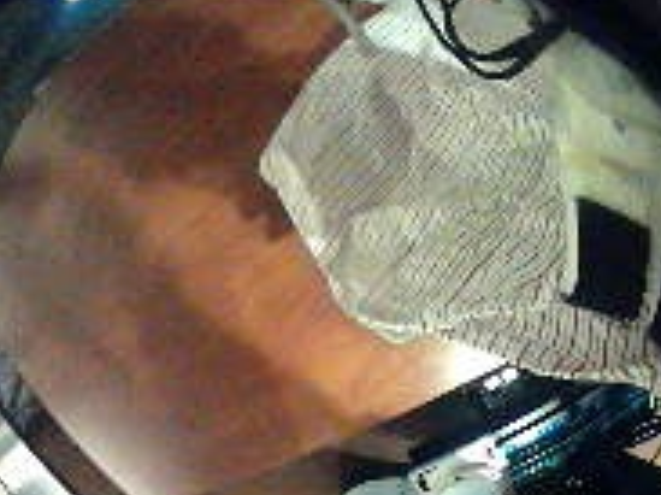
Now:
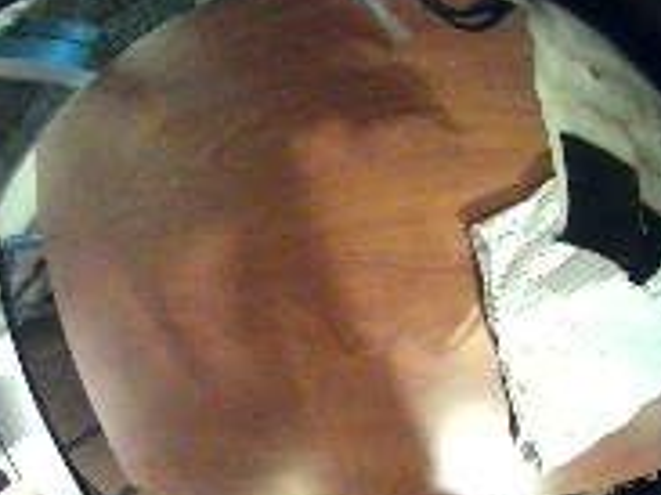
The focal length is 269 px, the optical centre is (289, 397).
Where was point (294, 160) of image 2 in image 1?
[123, 224]
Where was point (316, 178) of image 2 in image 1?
[139, 230]
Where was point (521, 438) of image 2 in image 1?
[389, 338]
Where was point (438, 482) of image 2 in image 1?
[345, 406]
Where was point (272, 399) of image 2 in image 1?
[191, 393]
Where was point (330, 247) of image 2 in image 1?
[168, 270]
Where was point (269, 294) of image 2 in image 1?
[151, 321]
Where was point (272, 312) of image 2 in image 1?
[159, 332]
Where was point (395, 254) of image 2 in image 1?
[207, 252]
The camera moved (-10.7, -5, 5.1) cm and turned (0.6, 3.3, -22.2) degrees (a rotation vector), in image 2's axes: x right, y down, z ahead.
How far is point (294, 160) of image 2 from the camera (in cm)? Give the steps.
In image 1: (123, 224)
Lens distortion: too large to triangulate
Depth ~ 16.1 cm
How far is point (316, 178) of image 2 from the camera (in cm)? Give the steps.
In image 1: (139, 230)
Lens distortion: too large to triangulate
Depth ~ 16.3 cm
